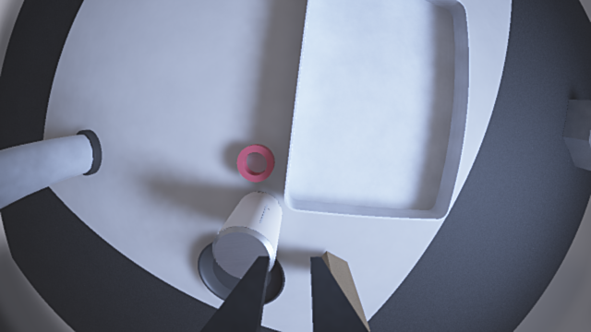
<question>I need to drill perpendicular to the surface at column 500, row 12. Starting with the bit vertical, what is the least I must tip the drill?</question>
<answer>0°</answer>
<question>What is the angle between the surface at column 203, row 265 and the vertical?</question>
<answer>58°</answer>
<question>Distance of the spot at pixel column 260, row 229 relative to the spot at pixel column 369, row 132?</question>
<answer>19.7 cm</answer>
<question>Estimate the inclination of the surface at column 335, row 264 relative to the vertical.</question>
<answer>0°</answer>
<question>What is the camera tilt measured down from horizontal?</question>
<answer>79°</answer>
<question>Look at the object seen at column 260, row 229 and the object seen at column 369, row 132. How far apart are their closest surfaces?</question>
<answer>1.6 cm</answer>
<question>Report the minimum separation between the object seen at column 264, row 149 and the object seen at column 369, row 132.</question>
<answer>1.9 cm</answer>
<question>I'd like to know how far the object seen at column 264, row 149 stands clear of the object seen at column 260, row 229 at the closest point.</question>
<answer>1.8 cm</answer>
